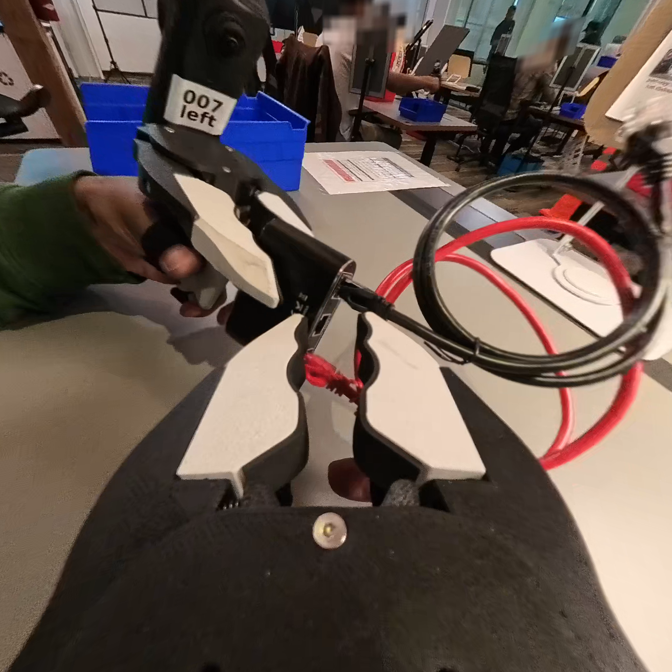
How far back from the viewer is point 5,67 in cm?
227.4

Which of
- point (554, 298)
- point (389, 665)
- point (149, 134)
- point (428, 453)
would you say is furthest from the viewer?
point (554, 298)

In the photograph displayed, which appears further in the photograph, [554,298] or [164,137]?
[554,298]

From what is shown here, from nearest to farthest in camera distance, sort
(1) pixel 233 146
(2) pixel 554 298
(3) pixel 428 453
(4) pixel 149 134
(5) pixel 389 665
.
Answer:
(5) pixel 389 665 < (3) pixel 428 453 < (4) pixel 149 134 < (2) pixel 554 298 < (1) pixel 233 146

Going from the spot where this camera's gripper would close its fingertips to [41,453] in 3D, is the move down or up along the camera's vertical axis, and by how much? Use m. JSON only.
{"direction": "down", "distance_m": 0.084}

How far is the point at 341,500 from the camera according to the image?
184 mm

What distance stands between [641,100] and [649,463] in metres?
0.412

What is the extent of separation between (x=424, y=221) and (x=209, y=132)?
0.369 meters

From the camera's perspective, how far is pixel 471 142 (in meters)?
4.290

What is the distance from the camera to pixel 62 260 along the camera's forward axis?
20.2cm

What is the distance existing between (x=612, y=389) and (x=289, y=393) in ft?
1.132

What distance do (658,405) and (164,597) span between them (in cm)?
40.4

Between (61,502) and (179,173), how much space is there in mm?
203

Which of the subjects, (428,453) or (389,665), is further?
(428,453)

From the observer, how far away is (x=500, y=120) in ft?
9.891

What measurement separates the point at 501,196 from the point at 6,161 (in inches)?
182.41

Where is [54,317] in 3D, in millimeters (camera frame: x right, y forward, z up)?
(-250, 251, 16)

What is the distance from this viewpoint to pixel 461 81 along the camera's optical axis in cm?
397.6

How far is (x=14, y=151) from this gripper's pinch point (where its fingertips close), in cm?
392.5

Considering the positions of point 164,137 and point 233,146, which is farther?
point 233,146

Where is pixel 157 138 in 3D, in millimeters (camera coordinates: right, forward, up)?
(-103, 162, 114)

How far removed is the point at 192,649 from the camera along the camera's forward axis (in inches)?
1.50

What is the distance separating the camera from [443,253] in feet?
0.511

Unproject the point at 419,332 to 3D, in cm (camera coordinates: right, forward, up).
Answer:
(3.9, 13.1, 0.2)

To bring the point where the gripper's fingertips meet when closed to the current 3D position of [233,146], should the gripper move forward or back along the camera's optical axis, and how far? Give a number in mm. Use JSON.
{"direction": "forward", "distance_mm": 254}

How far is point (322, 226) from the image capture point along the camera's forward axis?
42.6 cm

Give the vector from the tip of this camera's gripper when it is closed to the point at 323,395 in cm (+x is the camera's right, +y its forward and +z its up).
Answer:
(-0.9, 9.0, -5.8)
